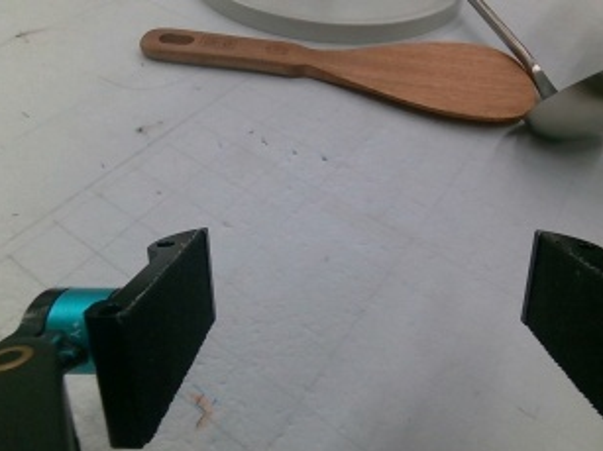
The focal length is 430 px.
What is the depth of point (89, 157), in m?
0.19
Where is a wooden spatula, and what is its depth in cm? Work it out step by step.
Position in the image: (458, 81)
Opposite edges: (142, 41), (533, 89)
Span in pixels = √((533 − 142)² + (89 − 41)²) = 394 px
Physical span ≈ 22.2 cm
Depth = focal length × physical span ÷ span in pixels = 430 × 22.2 ÷ 394 = 24.2 cm
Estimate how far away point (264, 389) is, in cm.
13.5
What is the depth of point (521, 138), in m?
0.22
